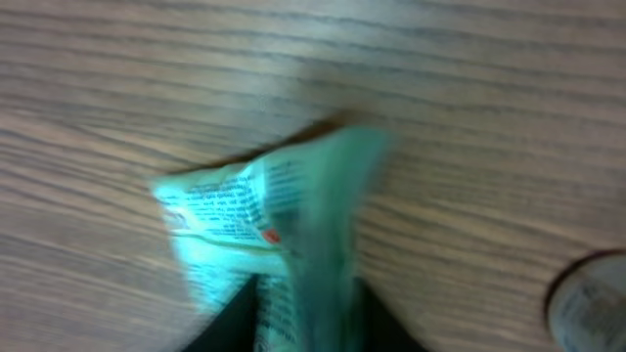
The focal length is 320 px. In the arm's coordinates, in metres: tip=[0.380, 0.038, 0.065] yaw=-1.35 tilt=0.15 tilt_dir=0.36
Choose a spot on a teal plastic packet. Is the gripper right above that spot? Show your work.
Teal plastic packet: pixel (259, 219)
Spot straight below the gripper: (312, 223)
Gap right in the picture ≈ -0.025 m
Gap up in the picture ≈ 0.000 m
Picture right, in the arm's axes = (cos(yaw), sin(yaw)) = (cos(-1.35), sin(-1.35)) = (0.219, -0.976)
Picture up, in the arm's axes = (-sin(yaw), cos(yaw)) = (0.976, 0.219)
Move = gap right * picture right + gap up * picture up = -0.025 * (0.219, -0.976) + 0.000 * (0.976, 0.219) = (-0.005, 0.024) m
New position = tip + move = (0.380, 0.038) + (-0.005, 0.024) = (0.375, 0.062) m
Distance to move = sqrt((-0.005)^2 + 0.024^2) = 0.025 m
Lined up (within 0.02 m)? 0.025 >= 0.02, so no
